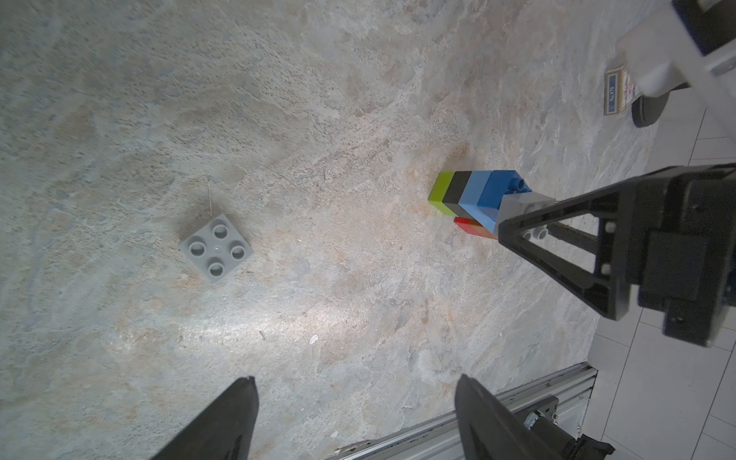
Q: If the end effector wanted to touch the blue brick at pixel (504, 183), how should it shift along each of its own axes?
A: right: 12.3 cm; up: 3.2 cm; forward: 15.0 cm
